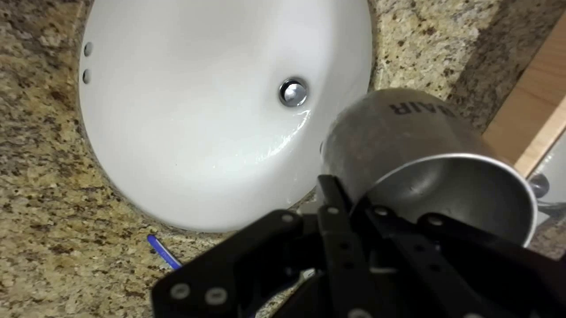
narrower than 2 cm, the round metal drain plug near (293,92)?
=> no
